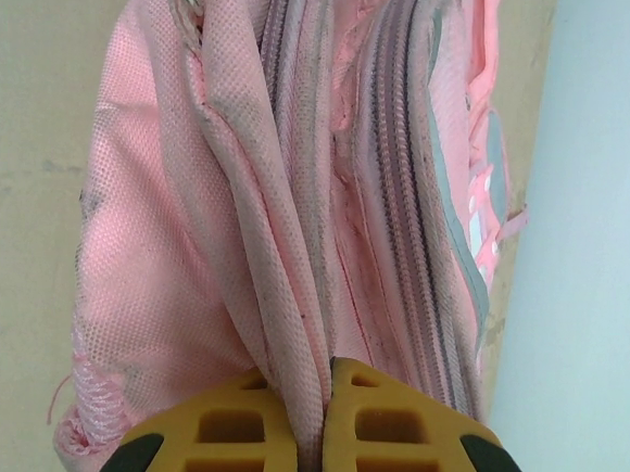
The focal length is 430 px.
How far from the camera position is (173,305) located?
0.089 metres

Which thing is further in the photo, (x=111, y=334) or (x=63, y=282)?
(x=63, y=282)

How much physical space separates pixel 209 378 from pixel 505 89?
19.26 inches

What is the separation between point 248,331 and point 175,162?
0.117 feet

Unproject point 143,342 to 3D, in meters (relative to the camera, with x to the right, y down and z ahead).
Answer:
(-0.036, 0.022, 0.088)

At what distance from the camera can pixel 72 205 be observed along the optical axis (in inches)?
9.29

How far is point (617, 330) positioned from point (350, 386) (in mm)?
584

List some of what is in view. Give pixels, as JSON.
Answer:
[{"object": "zipped seams", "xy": [399, 188]}]

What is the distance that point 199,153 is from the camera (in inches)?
3.19

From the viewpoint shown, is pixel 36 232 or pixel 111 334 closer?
pixel 111 334

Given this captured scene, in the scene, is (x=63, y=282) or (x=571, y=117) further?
(x=571, y=117)

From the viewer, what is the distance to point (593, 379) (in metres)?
0.551

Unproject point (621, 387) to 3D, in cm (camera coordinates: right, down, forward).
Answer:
(37.4, 18.5, 52.6)

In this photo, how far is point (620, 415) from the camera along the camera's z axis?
529 mm

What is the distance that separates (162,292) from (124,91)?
0.138 ft

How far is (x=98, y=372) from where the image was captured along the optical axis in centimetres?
8.7

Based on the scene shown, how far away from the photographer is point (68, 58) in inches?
8.72

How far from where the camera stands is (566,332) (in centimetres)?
57.4
